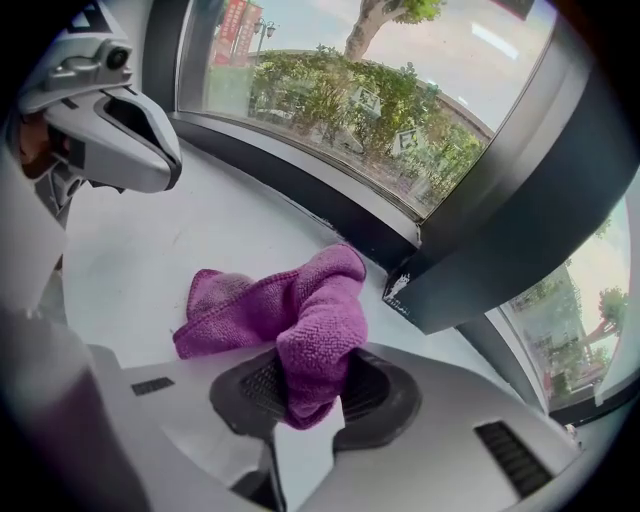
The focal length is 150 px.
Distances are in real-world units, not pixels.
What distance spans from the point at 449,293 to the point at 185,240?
259 millimetres

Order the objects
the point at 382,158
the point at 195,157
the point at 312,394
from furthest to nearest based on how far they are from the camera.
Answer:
the point at 195,157 > the point at 382,158 > the point at 312,394

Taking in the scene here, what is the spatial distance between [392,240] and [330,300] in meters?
0.114

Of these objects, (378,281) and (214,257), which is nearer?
(214,257)

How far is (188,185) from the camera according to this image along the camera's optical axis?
0.171 metres

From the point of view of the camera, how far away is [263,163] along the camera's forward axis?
0.611ft

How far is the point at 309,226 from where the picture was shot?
0.186m

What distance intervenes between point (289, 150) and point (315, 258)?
18.8 cm

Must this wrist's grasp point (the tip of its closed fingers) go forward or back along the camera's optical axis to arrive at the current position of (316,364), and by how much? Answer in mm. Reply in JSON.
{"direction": "back", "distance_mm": 48}

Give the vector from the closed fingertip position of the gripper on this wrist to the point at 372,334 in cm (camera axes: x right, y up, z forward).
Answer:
(5.8, -1.9, 2.6)

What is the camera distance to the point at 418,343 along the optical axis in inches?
5.49

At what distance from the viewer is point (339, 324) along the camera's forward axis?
7.0 cm

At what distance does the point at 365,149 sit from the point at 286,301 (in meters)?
0.230

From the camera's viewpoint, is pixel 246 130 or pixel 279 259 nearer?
pixel 279 259

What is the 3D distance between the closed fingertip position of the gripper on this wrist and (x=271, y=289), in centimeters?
4.2

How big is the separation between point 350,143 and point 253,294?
0.242 m

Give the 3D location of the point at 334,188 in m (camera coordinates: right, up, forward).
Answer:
(0.017, 0.080, 0.160)

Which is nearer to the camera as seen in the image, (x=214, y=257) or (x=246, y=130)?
(x=214, y=257)

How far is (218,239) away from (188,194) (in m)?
0.105

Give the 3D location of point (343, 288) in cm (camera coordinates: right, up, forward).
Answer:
(1.6, -1.9, 10.0)

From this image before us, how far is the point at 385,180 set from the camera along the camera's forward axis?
0.200 meters

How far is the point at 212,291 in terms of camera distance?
114 millimetres

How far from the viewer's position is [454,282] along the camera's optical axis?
0.320 feet

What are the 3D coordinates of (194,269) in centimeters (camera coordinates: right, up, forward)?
(-11.6, -0.9, 11.8)

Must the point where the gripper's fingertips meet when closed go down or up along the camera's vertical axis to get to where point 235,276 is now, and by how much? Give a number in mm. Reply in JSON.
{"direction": "up", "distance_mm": 39}

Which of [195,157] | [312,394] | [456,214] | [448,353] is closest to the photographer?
[312,394]

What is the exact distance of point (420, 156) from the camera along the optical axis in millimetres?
156
